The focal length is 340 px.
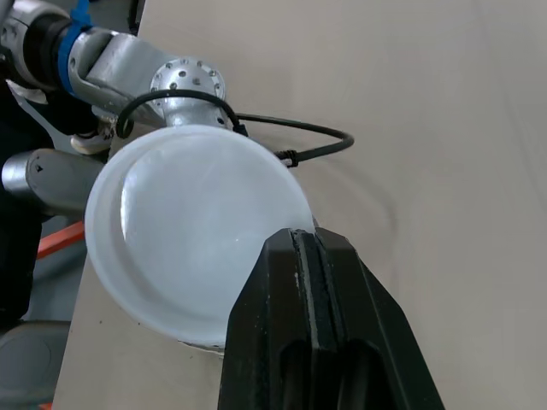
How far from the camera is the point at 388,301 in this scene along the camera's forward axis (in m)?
0.07

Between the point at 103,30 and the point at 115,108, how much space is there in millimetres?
60

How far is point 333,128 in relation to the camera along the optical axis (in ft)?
1.01

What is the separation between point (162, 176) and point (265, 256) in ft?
0.19

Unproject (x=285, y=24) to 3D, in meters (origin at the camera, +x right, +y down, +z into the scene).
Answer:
(0.009, -0.204, 0.364)

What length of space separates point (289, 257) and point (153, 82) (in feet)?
0.74

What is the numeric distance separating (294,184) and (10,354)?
392mm

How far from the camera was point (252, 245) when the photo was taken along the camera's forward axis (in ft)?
0.36

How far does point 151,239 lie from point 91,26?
0.24m

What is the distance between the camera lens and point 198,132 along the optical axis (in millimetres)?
115

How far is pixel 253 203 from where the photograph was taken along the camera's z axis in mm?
110

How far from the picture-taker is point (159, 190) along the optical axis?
0.11m

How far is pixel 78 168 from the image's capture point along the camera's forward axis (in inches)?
17.41

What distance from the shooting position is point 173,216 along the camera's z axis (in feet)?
0.37

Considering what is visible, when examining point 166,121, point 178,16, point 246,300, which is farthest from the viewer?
point 178,16

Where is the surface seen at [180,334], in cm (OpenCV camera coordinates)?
(-2.9, 3.7, 9.9)

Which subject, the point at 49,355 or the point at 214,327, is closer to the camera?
the point at 214,327

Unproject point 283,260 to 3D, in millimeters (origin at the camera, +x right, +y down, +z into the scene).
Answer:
(1, 11, 71)

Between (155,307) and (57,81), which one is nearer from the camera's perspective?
(155,307)

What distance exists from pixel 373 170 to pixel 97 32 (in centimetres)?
25.1

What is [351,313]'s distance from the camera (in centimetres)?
6.0

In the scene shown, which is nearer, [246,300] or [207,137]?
[246,300]

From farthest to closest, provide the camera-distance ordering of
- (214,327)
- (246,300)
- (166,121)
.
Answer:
1. (166,121)
2. (214,327)
3. (246,300)
